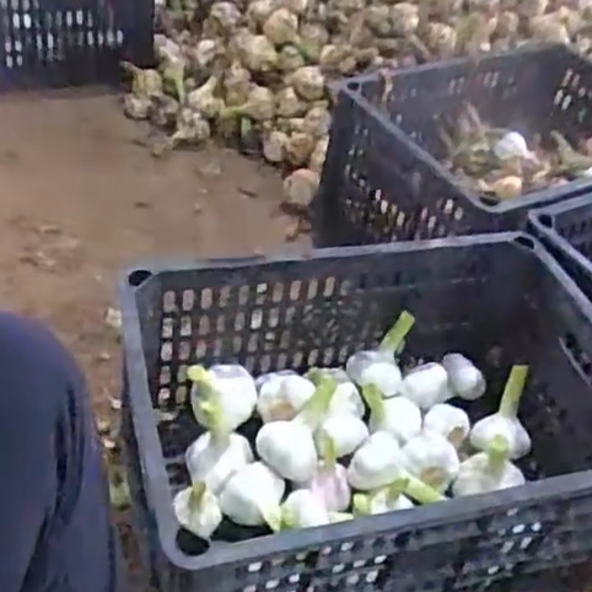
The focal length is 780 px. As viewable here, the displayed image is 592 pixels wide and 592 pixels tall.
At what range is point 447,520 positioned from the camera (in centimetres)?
59.1

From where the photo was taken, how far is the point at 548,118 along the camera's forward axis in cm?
131.2

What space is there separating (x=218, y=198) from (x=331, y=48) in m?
0.314

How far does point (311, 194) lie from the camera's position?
1.147m

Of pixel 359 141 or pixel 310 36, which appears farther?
pixel 310 36

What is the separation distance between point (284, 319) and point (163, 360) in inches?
5.10

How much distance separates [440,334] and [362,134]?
318 mm

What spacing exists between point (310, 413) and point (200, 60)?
745mm

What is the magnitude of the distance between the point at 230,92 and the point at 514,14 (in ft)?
1.819

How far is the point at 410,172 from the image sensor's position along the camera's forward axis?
1.018 m

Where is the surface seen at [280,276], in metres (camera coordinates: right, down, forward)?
(-0.015, -0.019, 0.759)

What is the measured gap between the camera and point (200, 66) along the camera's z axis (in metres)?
1.299

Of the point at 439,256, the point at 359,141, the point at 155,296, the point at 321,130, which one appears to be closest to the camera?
the point at 155,296

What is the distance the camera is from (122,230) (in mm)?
1096

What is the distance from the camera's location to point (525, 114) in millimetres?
1367

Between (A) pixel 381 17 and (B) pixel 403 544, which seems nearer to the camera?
(B) pixel 403 544

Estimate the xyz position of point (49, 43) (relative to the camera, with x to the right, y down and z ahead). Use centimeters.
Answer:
(-40.4, -41.4, 126.0)

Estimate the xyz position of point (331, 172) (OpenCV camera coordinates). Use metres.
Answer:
(0.050, -0.178, 1.117)

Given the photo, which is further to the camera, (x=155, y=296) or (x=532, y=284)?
(x=532, y=284)

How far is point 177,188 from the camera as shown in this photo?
1.184 metres

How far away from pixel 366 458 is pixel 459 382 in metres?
0.172

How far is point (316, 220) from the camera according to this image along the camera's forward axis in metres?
1.135

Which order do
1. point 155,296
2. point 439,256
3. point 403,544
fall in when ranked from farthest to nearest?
point 439,256, point 155,296, point 403,544
